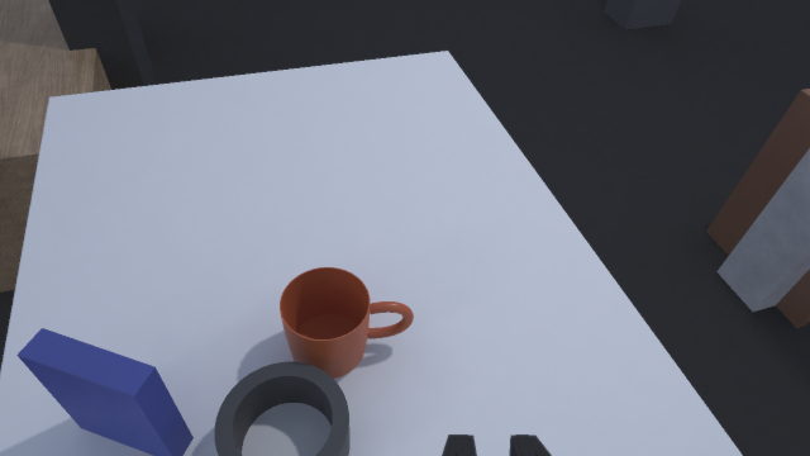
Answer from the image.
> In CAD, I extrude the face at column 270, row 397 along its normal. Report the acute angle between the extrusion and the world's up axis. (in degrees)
90 deg
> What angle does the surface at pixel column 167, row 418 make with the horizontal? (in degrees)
90 deg
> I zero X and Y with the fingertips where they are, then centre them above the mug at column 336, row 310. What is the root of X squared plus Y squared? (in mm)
235mm
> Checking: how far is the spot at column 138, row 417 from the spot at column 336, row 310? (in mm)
204mm
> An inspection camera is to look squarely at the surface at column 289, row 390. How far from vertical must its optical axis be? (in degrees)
90 deg
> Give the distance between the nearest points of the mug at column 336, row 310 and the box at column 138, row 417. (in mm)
100mm
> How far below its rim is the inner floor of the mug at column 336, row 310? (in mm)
68mm
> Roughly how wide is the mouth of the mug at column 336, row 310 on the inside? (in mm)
75mm
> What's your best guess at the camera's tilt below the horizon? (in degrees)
47 deg
